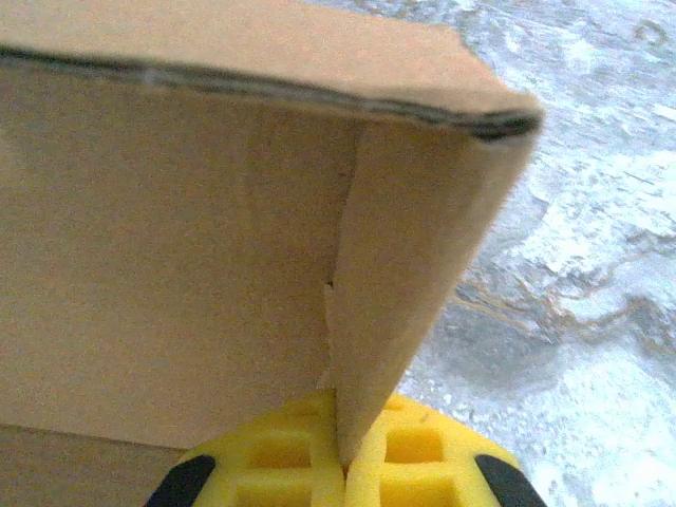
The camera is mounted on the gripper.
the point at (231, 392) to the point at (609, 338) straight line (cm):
14
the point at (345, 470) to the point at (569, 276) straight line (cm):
14
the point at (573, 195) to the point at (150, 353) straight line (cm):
17
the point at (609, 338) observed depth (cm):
16
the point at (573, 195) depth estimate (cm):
17
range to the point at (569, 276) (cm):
16
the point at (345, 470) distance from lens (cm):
6
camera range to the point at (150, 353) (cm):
13
